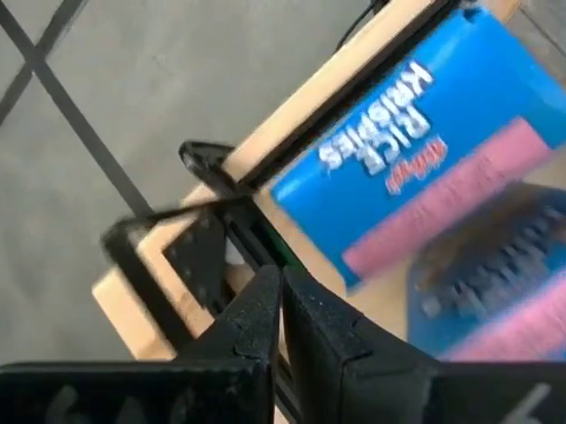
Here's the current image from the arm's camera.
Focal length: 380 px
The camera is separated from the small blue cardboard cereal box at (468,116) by 9.0 centimeters.
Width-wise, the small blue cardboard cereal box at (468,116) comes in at 4.0 centimeters.
